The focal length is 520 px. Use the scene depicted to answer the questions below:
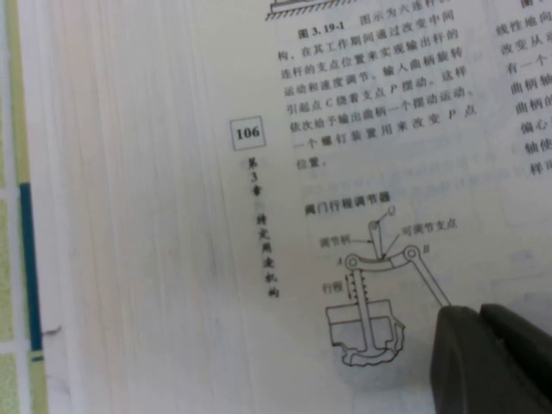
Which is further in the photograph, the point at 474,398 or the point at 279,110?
the point at 279,110

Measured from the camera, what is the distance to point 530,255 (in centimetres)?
14.2

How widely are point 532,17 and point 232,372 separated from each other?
0.433ft

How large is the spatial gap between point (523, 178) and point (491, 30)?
0.044 meters

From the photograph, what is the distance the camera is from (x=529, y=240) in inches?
5.60

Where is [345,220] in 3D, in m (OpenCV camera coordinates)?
(0.021, 0.002, 0.153)

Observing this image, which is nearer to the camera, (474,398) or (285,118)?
(474,398)

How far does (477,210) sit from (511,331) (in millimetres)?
58

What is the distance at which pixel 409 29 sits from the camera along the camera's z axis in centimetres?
15.7

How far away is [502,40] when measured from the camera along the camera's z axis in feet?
0.497

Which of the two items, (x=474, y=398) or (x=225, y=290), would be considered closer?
(x=474, y=398)

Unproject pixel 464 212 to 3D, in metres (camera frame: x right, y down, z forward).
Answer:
(0.054, 0.000, 0.149)

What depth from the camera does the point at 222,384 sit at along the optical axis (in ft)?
0.487

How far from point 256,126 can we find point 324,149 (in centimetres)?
2.2

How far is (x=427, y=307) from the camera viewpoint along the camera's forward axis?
14.6cm

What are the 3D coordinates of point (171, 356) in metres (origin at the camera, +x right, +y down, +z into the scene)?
(-0.030, 0.042, 0.154)

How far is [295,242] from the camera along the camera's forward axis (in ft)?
0.508

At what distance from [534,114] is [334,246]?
2.63 inches

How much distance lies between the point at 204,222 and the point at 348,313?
0.051m

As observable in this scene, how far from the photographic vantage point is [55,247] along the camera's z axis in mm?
163

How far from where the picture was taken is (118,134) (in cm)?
16.5
